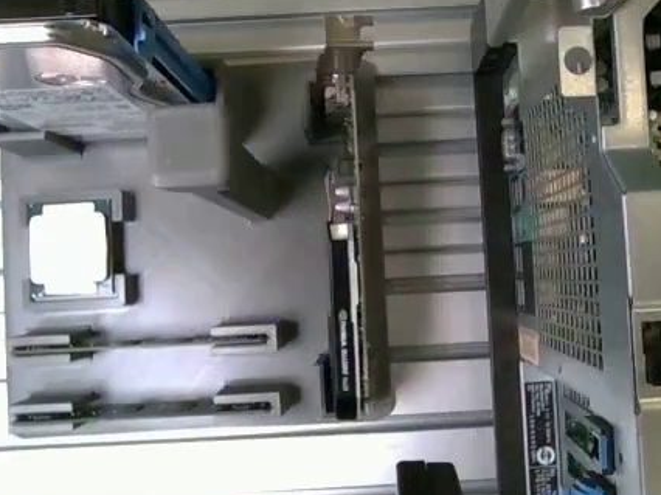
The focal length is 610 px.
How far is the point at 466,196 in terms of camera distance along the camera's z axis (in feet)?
1.168

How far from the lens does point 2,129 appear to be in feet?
1.073

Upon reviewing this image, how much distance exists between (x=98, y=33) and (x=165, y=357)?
192mm

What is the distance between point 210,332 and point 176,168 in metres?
0.140

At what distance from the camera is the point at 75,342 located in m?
0.342

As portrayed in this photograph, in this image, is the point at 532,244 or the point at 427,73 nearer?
the point at 532,244

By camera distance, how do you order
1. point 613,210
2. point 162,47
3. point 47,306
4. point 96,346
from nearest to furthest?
point 613,210 < point 162,47 < point 96,346 < point 47,306

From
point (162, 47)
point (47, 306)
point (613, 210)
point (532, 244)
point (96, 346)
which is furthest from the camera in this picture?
point (47, 306)

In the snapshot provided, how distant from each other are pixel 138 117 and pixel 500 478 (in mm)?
270

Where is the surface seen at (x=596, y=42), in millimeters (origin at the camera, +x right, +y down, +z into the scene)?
(90, -70, 200)

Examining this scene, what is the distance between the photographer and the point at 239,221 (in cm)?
35.4

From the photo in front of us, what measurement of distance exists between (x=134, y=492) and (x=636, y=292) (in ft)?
0.998

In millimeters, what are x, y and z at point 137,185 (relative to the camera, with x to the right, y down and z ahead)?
(-110, -36, 359)

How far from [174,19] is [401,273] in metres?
0.205

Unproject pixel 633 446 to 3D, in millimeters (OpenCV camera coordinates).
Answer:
(94, 61, 181)

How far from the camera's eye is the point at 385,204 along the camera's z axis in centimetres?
36.0

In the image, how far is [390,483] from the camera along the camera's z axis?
35.0cm

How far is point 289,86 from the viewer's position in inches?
14.06

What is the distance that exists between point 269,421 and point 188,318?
7.4 cm

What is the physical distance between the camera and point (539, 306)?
0.286 metres

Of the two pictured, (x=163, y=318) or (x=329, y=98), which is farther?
(x=163, y=318)

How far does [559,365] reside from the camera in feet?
0.844

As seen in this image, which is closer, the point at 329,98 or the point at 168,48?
the point at 168,48
